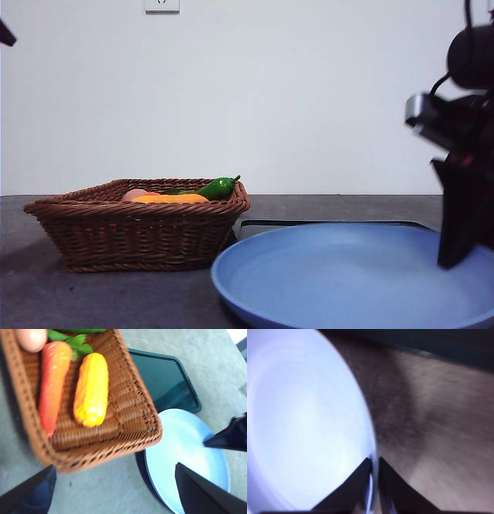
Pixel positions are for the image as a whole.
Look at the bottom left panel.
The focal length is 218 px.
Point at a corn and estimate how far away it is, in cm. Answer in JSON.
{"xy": [91, 389], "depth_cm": 30.1}
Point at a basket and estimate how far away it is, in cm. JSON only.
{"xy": [17, 379], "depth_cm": 23.8}
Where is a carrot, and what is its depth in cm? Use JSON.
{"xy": [52, 381], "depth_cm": 29.0}
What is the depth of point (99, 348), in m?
0.403
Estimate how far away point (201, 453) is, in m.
0.476
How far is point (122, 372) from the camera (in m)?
0.371
